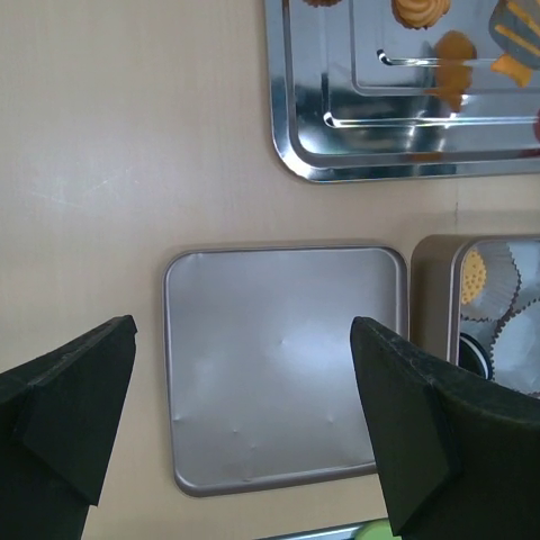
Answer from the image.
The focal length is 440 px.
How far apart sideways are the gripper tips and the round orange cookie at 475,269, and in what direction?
right by 18 centimeters

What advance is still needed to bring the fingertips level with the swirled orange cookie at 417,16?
26 centimeters

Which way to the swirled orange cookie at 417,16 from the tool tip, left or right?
right

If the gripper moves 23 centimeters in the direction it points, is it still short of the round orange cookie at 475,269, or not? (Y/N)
N

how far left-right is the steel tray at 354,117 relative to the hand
right by 8 centimeters

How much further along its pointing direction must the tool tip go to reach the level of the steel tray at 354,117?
21 centimeters

